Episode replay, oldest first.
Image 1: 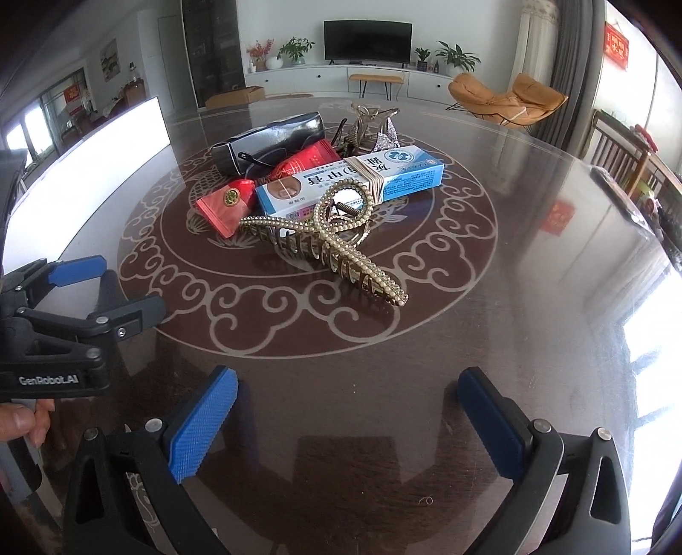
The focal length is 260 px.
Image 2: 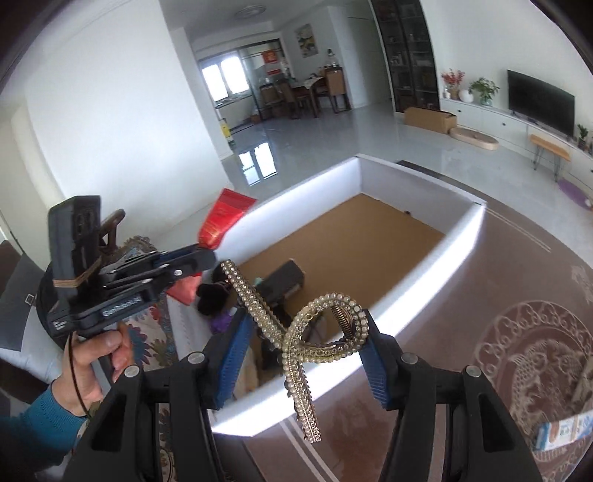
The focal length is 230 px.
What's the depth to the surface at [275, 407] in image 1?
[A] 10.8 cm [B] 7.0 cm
[A] 10.8 cm
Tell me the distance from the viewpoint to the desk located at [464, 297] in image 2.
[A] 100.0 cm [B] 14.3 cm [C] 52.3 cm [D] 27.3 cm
[D] 27.3 cm
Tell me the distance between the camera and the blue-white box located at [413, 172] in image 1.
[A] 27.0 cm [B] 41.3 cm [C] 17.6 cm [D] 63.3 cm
[C] 17.6 cm
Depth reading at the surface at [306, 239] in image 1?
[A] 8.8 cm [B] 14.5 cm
[B] 14.5 cm
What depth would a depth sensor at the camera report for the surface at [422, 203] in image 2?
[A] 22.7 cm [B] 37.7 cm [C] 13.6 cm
[B] 37.7 cm
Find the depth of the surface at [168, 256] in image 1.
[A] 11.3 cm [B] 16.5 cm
[B] 16.5 cm
